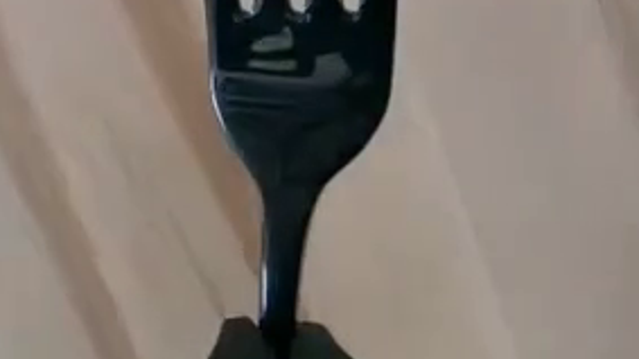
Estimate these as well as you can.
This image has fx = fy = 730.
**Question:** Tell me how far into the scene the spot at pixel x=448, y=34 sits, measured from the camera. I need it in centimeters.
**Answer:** 18.2 cm

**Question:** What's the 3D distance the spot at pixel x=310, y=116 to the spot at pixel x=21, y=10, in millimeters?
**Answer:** 99 mm

